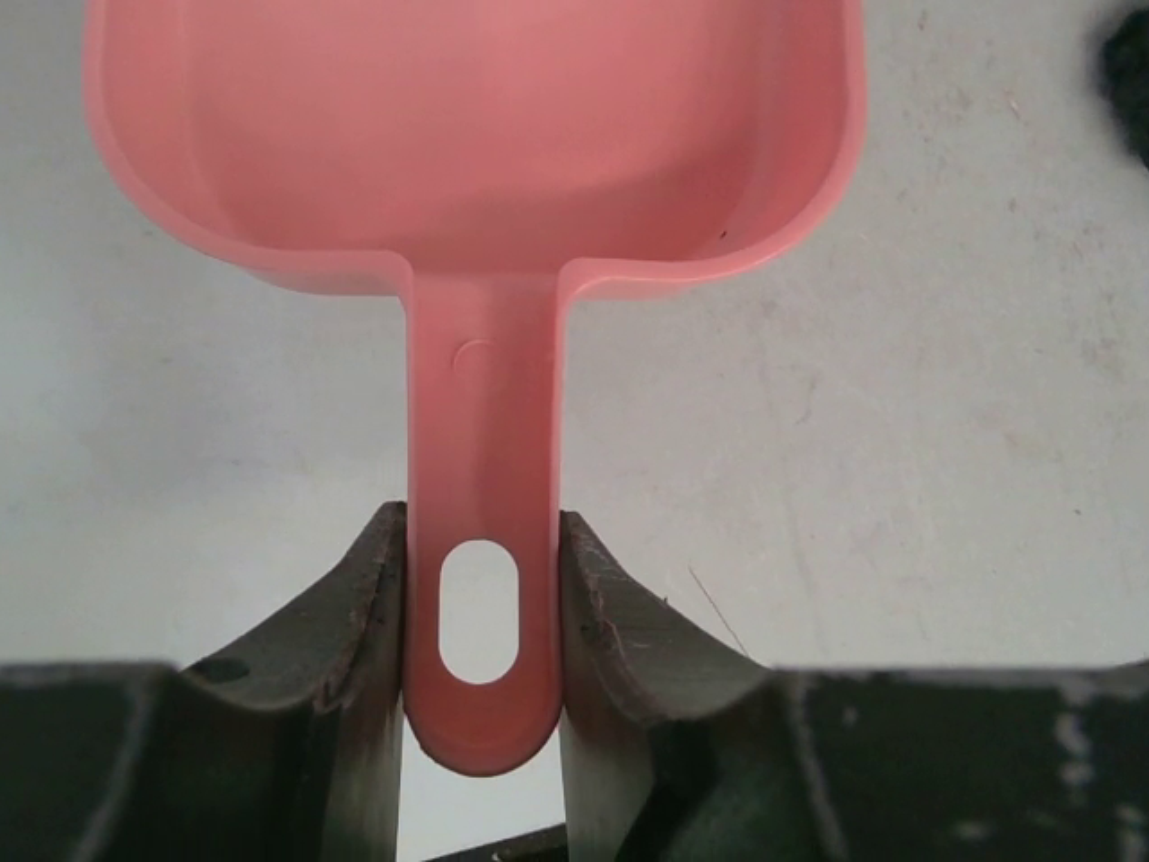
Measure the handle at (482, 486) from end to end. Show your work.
Real size ≈ 7.7 cm
Edge pixels: (481, 774), (483, 281)
Apparent size = sqrt((483 - 481)^2 + (774 - 281)^2) = 493 px
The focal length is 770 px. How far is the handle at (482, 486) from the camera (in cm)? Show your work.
Distance = focal length * real size / apparent size = 770 * 7.7 / 493 = 12.0 cm
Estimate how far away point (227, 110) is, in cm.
15.3
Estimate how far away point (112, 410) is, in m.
0.23
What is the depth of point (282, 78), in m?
0.15
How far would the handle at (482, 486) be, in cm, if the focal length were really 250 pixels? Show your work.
Distance = focal length * real size / apparent size = 250 * 7.7 / 493 = 3.9 cm
